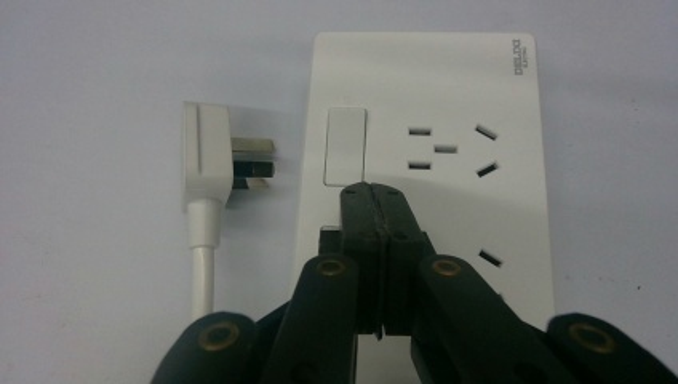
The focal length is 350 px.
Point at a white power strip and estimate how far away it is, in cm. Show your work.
Pixel: (424, 120)
Opposite edges: (303, 180), (544, 180)
Apparent span = 544 - 303 = 241 px
Physical span ≈ 8.3 cm
Distance from the camera = focal length · physical span / apparent span = 350 · 8.3 / 241 = 12.1 cm
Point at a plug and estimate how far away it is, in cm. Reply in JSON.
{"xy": [218, 173], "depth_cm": 11.8}
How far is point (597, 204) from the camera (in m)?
0.137
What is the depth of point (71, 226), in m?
0.152
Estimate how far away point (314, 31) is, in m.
0.165
